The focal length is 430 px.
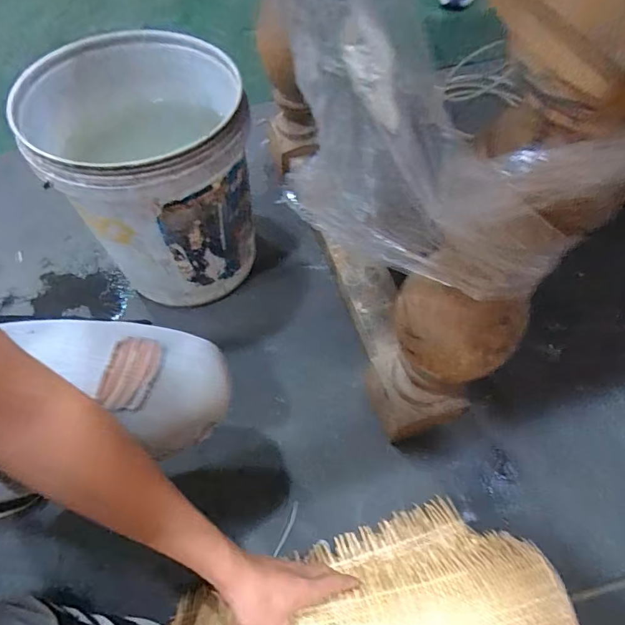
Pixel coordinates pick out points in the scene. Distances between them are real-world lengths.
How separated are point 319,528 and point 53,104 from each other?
782 mm

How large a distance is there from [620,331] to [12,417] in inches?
36.48

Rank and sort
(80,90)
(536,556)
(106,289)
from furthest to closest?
(106,289)
(80,90)
(536,556)

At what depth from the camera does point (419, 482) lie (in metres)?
0.654

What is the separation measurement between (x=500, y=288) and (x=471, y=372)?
13.0 cm

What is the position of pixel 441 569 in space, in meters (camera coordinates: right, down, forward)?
(0.156, 0.312, 0.499)

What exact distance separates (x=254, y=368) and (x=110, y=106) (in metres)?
0.509

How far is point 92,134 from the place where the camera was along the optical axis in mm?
755

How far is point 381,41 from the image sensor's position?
24.4cm

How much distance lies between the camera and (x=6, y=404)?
32.6 centimetres

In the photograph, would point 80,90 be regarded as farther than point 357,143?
Yes

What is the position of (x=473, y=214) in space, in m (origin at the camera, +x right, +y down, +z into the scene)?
(0.111, -0.067, 0.292)

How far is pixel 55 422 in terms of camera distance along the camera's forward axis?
353mm

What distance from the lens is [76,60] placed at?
0.706 metres

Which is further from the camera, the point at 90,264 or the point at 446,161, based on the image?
the point at 90,264

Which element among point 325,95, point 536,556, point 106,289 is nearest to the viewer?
point 325,95

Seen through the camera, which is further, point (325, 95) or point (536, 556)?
point (536, 556)

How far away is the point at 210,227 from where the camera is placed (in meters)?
0.675

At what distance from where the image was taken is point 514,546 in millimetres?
518

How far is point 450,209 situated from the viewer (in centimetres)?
29.9

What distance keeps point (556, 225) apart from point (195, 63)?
639 millimetres

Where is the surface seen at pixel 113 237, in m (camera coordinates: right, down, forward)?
(-0.301, -0.114, 0.666)

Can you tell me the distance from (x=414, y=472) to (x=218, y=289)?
0.476m
